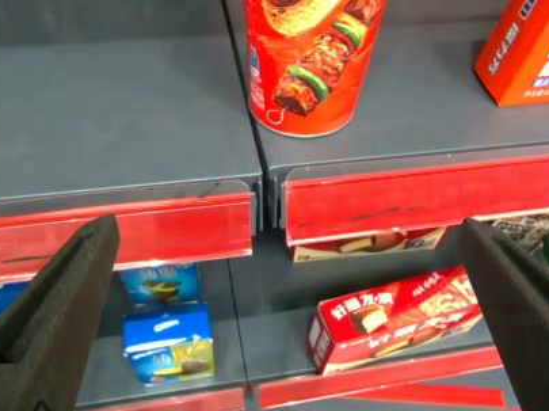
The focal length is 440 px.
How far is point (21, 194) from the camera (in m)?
0.238
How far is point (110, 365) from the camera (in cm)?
59.0
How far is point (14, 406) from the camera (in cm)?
6.9
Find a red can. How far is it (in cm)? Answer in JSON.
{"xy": [311, 35], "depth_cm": 20.9}
